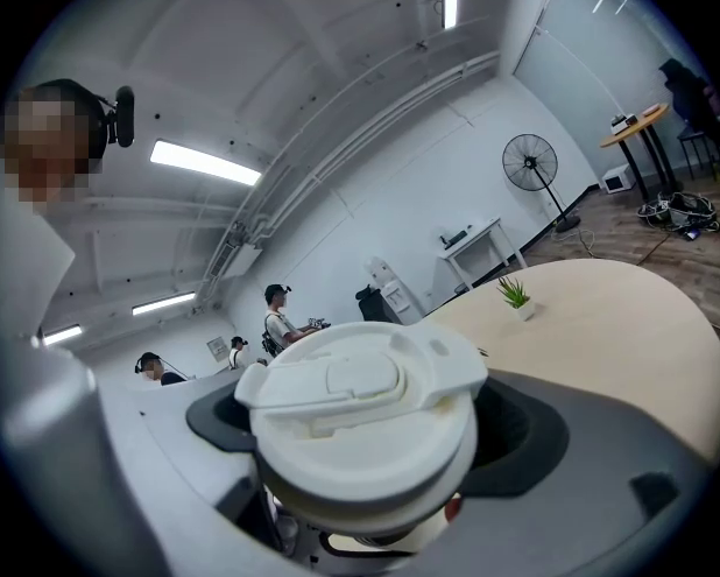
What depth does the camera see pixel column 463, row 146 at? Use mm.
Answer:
The depth is 1984 mm.
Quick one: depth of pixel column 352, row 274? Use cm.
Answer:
Roughly 285.0 cm.
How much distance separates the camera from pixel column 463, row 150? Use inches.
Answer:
That's 78.8 in.
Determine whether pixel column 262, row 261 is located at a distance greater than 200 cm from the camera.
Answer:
Yes
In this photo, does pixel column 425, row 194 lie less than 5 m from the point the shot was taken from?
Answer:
Yes
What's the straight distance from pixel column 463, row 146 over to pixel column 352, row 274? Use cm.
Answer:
Roughly 271.1 cm in a straight line.
